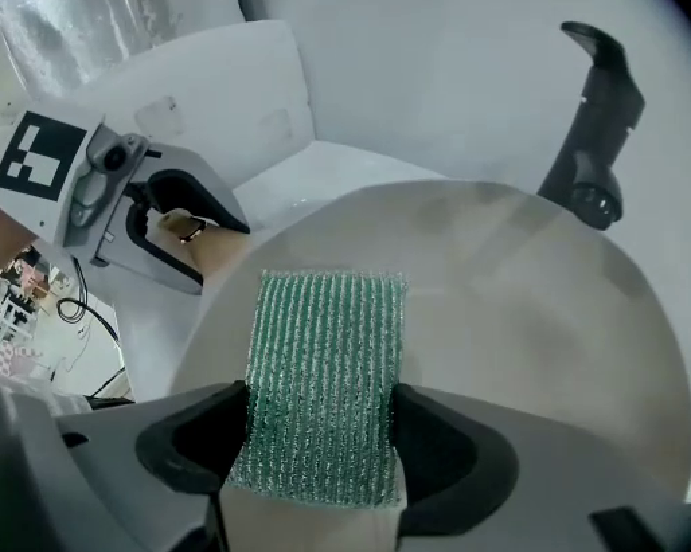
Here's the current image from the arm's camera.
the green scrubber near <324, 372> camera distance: 0.081 meters
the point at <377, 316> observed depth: 0.094 meters
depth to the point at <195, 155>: 0.131 meters
